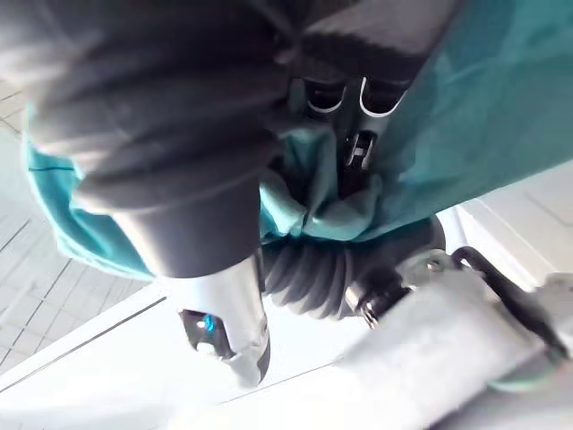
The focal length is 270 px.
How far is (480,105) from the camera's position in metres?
0.13

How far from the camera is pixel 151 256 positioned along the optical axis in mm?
68

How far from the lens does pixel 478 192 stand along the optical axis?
14.7cm

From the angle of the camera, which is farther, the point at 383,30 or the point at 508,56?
the point at 508,56

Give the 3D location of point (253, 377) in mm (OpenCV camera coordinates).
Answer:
(-10, 58, 102)

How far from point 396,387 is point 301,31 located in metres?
0.11

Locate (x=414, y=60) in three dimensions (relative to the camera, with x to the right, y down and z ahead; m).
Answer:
(0.038, -0.045, 0.074)

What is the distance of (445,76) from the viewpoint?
0.12 m

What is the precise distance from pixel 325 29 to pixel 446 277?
9.4cm

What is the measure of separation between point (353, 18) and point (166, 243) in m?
0.07

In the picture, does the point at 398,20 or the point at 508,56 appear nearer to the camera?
the point at 398,20

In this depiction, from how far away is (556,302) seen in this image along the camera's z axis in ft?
0.32

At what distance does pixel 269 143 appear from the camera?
0.07 metres

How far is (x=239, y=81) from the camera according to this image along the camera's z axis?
0.05 m

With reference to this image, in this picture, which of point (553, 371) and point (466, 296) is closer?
point (553, 371)

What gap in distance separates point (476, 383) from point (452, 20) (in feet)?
0.32

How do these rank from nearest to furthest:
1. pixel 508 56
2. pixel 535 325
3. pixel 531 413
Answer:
pixel 531 413
pixel 535 325
pixel 508 56

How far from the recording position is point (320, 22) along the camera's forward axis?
0.07 metres

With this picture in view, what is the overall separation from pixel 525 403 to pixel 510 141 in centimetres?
12.7

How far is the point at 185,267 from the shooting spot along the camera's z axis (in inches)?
2.73

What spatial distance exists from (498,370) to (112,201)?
10.6cm

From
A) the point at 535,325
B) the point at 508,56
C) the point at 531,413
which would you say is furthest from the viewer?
the point at 508,56

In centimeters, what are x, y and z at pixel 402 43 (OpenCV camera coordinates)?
(3.2, -4.6, 6.8)
